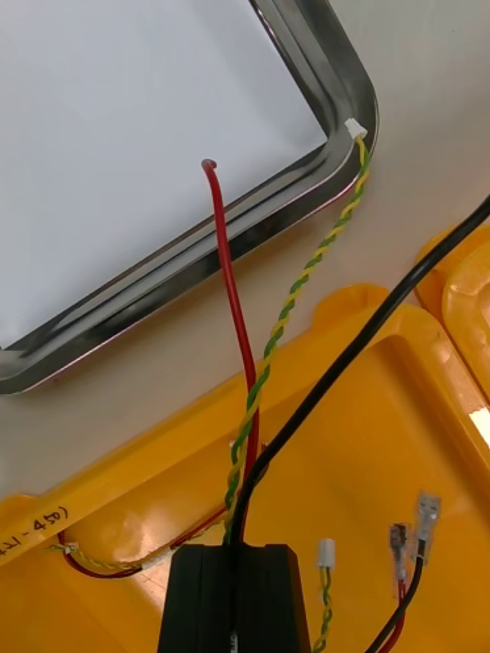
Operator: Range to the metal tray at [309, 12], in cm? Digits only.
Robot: 21.6
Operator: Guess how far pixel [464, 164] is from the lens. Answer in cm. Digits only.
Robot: 26.3
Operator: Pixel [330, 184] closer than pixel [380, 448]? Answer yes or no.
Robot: Yes
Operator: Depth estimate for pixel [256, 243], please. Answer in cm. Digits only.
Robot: 24.6
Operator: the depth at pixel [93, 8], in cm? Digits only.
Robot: 23.9
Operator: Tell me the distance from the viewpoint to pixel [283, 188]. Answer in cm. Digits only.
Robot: 25.4
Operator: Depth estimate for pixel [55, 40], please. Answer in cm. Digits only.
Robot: 24.4
